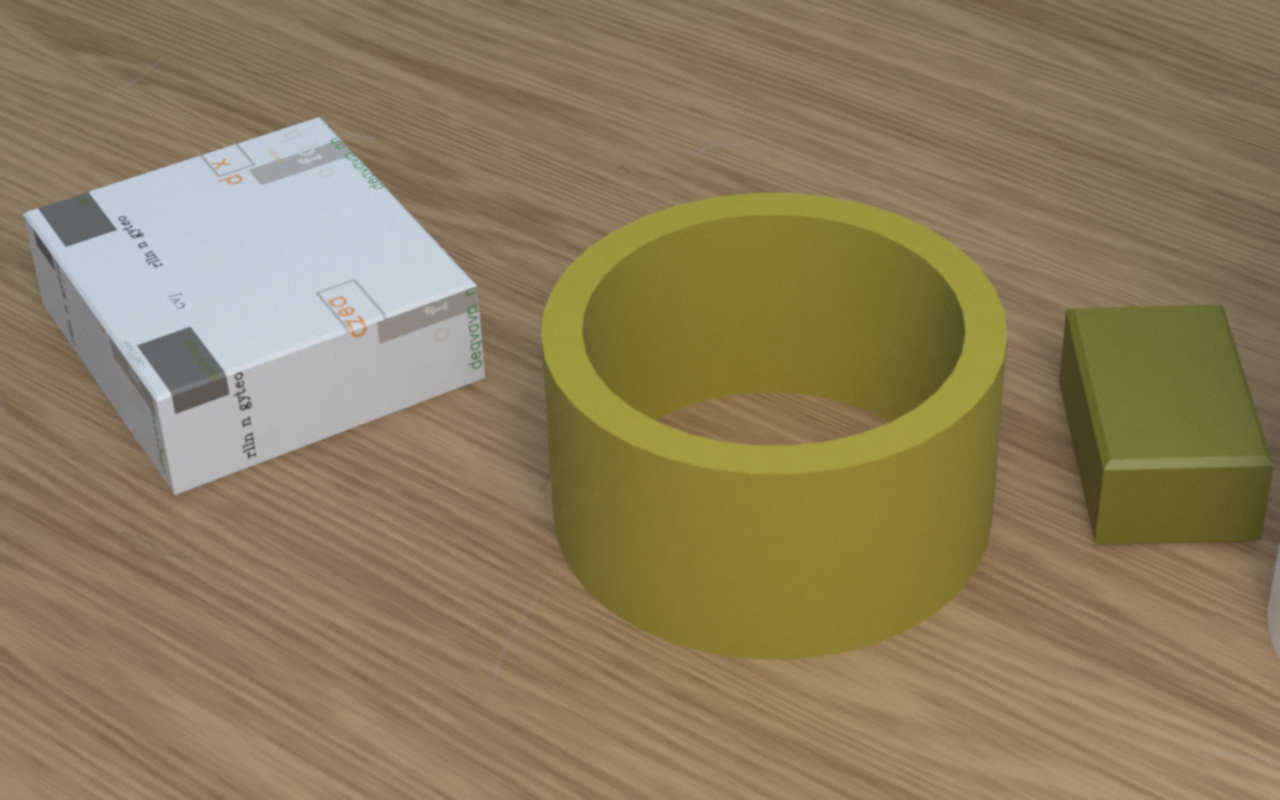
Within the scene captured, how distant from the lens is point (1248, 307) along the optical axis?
1.880 ft

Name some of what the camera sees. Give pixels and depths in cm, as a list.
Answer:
- box [254,301]: 54.0 cm

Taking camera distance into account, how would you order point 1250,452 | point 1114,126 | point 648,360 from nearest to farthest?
point 1250,452 → point 648,360 → point 1114,126

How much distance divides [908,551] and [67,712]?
166 mm

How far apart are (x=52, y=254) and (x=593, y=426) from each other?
15.4 cm

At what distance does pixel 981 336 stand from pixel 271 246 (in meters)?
0.165

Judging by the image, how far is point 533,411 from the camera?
55.1 centimetres

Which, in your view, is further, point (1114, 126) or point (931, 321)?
point (1114, 126)

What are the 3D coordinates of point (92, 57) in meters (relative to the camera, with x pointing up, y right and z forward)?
(0.093, -0.149, 0.675)

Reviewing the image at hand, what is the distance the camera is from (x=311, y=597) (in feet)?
1.660

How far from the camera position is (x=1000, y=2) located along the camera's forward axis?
0.684 metres

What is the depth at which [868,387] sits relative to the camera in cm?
54.3

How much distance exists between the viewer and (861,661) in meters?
0.487

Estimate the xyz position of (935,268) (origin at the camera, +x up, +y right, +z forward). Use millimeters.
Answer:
(27, 60, 507)

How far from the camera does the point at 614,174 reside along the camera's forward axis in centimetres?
62.3

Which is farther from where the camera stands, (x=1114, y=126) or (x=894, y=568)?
(x=1114, y=126)

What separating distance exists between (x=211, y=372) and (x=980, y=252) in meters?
0.188

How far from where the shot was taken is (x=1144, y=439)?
0.502m
